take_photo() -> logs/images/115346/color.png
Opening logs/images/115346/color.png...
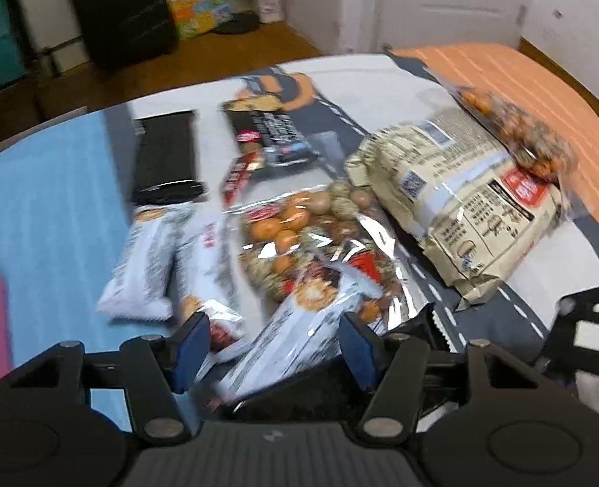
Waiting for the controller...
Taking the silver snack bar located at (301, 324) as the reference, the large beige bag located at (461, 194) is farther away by 4 centimeters.
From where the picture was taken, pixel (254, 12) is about 147 centimeters away.
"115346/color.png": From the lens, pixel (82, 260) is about 24 centimeters away.
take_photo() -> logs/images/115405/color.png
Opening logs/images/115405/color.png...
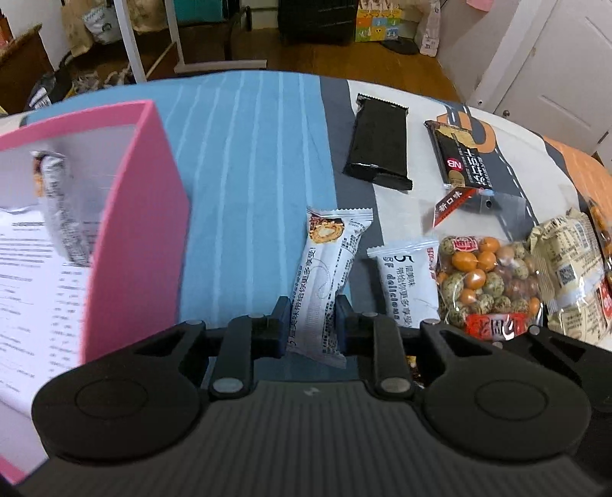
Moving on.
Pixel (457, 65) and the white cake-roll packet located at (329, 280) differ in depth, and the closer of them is the white cake-roll packet located at (329, 280).
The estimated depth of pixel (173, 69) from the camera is 90 centimeters.
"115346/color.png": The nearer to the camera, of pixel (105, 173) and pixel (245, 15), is pixel (105, 173).
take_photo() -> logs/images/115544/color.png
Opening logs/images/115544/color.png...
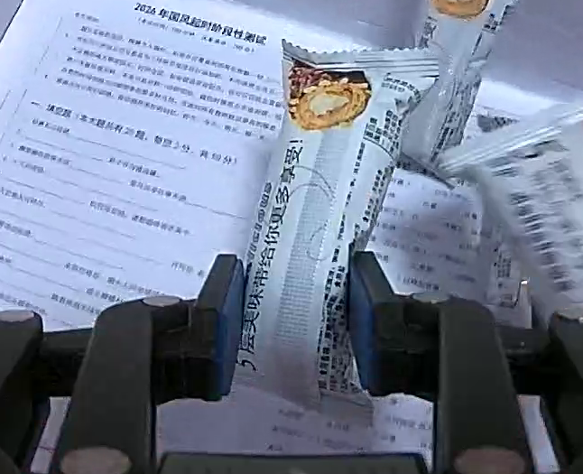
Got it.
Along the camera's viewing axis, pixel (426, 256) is 25 centimeters out.
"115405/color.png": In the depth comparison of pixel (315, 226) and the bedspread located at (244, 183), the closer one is pixel (315, 226).
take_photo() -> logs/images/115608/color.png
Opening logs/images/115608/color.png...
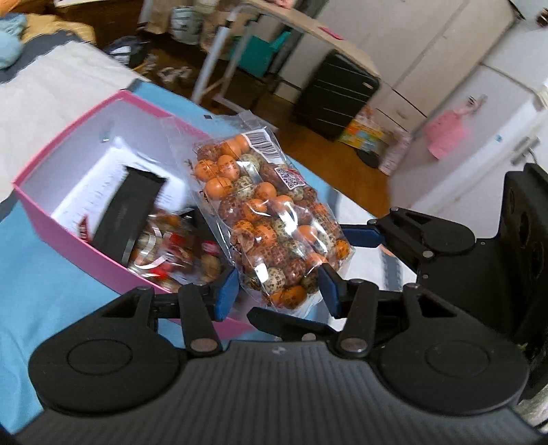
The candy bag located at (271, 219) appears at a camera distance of 17 centimeters.
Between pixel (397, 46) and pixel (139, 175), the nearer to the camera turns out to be pixel (139, 175).
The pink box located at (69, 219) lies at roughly 25 centimeters from the camera.
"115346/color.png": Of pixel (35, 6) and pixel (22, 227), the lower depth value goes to pixel (22, 227).
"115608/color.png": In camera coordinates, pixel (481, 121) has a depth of 100 centimeters.
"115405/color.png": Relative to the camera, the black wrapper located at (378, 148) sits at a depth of 24 centimeters.
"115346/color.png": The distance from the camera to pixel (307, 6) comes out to 123 centimeters.
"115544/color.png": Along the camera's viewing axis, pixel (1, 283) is 23 centimeters out.
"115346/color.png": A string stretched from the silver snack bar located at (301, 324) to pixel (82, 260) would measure 18 centimeters.
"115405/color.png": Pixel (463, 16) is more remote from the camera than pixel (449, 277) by 69 centimeters.
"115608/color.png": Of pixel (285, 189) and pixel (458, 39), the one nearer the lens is pixel (285, 189).
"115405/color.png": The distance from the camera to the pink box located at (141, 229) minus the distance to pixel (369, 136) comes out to -13 centimeters.
